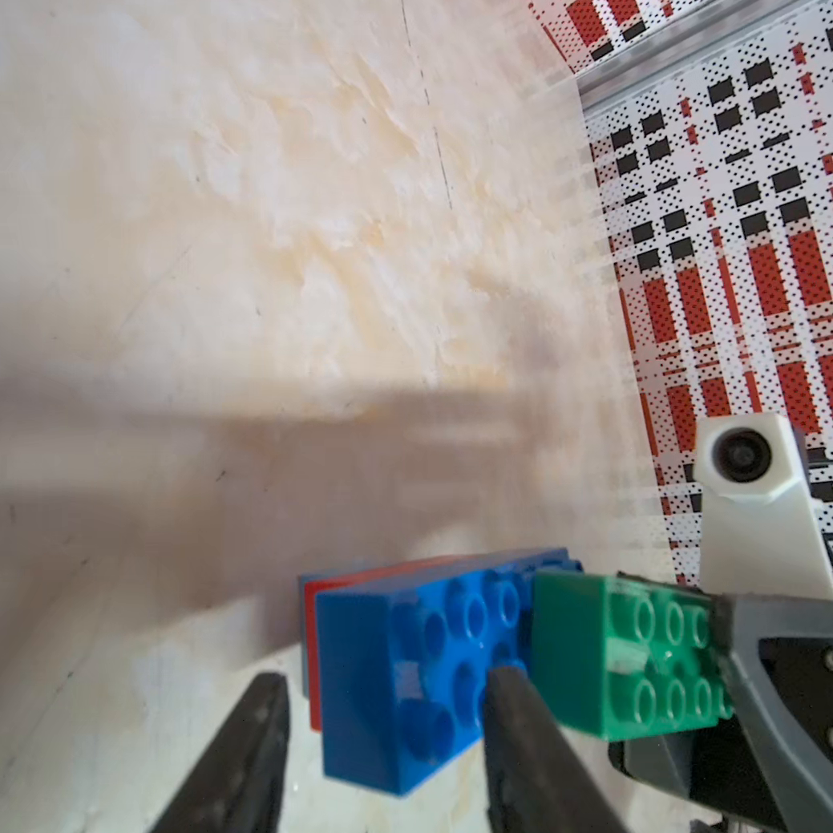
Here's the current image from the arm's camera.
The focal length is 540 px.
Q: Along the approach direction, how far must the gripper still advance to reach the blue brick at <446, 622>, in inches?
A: 0.6 inches
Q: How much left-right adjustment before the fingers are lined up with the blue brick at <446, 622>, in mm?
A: right: 12 millimetres
